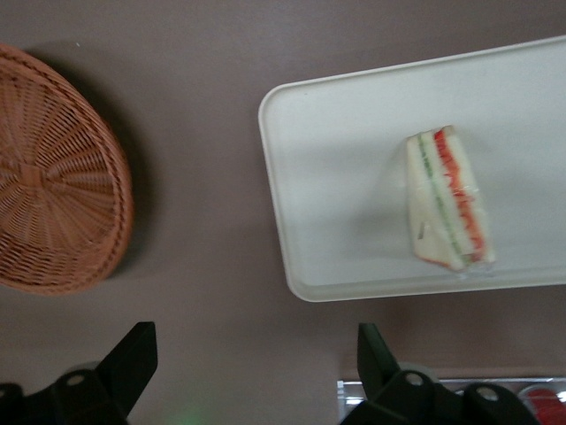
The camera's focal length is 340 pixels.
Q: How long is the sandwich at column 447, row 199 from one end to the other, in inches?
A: around 5.7 in
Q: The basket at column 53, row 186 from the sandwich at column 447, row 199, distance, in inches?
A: around 17.8 in
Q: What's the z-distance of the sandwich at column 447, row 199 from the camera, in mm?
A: around 324 mm
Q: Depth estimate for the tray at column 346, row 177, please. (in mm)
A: around 388 mm
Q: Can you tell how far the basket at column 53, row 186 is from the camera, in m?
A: around 0.423 m
